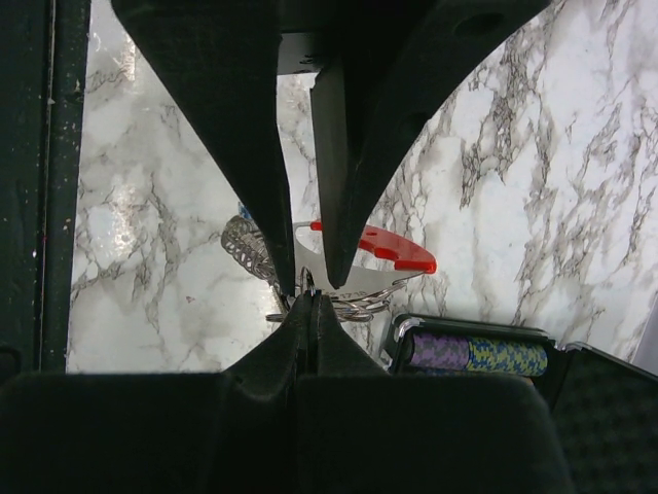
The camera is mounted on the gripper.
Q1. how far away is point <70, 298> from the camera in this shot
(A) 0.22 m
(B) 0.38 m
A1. (B)

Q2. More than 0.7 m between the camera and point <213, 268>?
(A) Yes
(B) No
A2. (B)

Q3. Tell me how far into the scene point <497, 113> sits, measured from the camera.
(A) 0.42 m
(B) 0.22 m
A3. (A)

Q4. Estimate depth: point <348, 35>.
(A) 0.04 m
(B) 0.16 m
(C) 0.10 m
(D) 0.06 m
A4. (C)

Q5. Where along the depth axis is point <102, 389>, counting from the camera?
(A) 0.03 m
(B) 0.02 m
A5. (A)

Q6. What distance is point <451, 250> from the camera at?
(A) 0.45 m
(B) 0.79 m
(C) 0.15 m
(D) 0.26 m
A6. (A)

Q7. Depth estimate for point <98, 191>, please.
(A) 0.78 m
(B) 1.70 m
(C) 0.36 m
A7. (C)

